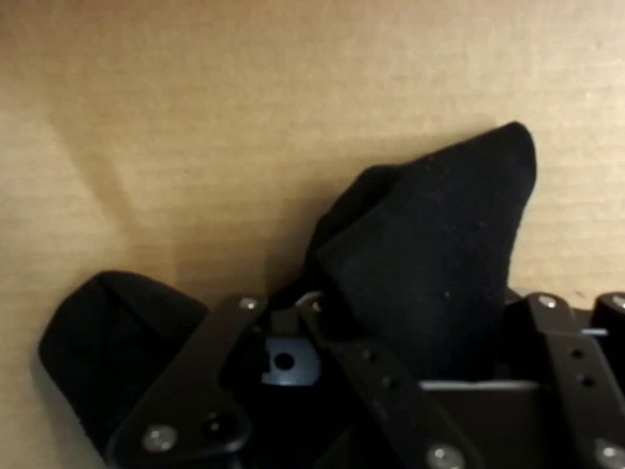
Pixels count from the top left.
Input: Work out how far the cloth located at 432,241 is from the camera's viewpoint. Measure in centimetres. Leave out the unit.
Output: 13.0
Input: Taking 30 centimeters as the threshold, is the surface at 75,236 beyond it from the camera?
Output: Nope
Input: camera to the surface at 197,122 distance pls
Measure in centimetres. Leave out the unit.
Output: 16.1
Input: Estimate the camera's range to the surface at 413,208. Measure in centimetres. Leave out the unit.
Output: 13.1
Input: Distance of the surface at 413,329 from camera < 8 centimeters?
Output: Nope
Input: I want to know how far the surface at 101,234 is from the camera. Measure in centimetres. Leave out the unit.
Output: 16.8
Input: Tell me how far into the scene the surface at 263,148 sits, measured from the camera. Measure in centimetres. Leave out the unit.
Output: 16.2
